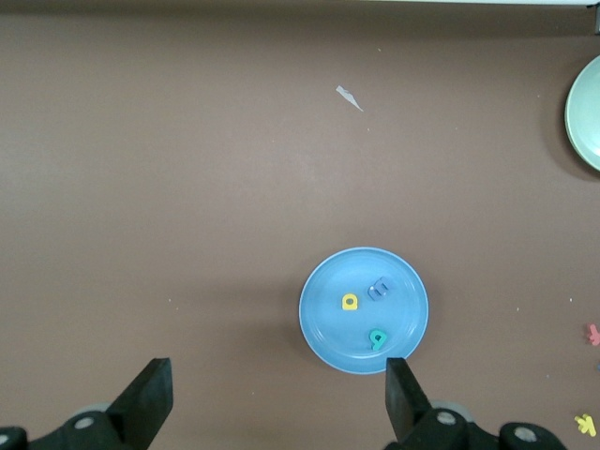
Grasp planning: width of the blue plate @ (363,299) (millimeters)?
It measures about 196 mm.

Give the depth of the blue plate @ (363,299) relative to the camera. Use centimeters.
It's about 57.2 cm away.

